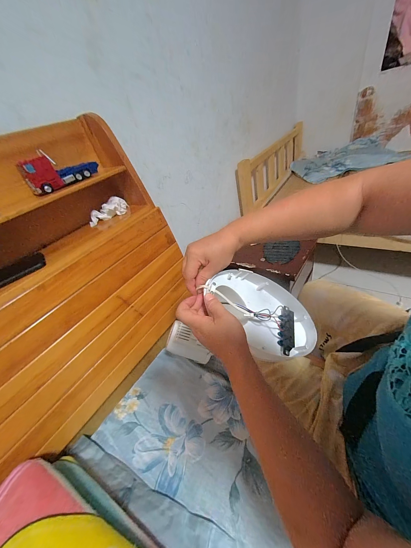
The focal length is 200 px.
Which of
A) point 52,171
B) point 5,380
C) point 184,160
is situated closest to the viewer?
point 5,380

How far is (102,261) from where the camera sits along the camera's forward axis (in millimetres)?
483

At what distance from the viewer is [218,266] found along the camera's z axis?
1.108 ft

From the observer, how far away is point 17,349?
1.249ft

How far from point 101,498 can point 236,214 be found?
3.798 ft

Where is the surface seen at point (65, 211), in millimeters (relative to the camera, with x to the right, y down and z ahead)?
(-390, -175, 563)

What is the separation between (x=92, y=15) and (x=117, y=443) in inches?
42.74

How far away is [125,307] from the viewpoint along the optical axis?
53.9cm

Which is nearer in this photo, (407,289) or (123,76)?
(123,76)

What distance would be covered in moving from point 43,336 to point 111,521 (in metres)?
0.340

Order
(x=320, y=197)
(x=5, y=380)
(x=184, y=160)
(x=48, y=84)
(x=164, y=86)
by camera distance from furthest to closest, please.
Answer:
(x=184, y=160) → (x=164, y=86) → (x=48, y=84) → (x=5, y=380) → (x=320, y=197)

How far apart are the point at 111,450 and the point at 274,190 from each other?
60.73 inches

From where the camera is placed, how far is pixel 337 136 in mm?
1477

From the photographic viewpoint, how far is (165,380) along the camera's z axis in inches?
24.13

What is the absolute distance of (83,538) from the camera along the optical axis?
0.985ft

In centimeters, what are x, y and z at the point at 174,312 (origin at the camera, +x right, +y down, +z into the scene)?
(-10.4, 13.1, 68.5)

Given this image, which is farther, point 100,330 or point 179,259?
point 179,259

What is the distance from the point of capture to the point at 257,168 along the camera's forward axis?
1.224 meters

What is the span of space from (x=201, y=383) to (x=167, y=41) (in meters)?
1.147

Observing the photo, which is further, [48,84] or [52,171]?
[48,84]

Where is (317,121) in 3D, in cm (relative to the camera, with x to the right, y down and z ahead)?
(78.9, -107.7, 143.0)

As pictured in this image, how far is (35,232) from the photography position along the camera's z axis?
0.533m

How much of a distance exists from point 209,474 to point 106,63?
1.055 m
